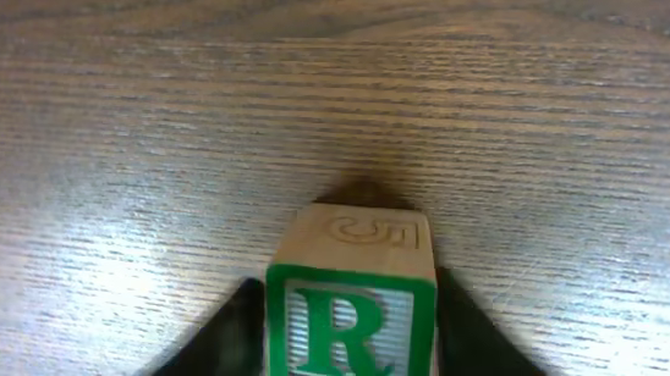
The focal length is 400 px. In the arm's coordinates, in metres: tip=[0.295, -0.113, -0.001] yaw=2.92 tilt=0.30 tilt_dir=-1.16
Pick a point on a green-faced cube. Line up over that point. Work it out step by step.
Green-faced cube: pixel (351, 304)
Going straight down, the gripper lands at: (332, 296)
Error right in the image: about 0.008 m
Error up in the image: about 0.014 m, after correcting for the viewing angle (in raw pixels, the point is below the landing spot)
Image right, in the arm's axes = (cos(yaw), sin(yaw)) = (cos(2.92), sin(2.92)) = (-0.976, 0.220)
Image up, in the arm's axes = (-sin(yaw), cos(yaw)) = (-0.220, -0.976)
Move = error right * image right + error up * image up = 0.008 * (-0.976, 0.220) + 0.014 * (-0.220, -0.976) = (-0.011, -0.012) m
New position = tip + move = (0.295, -0.113) + (-0.011, -0.012) = (0.284, -0.125) m
Length of the move = sqrt((-0.011)^2 + (-0.012)^2) = 0.016 m
Lined up before moving (within 0.02 m)? 0.016 < 0.02, so yes
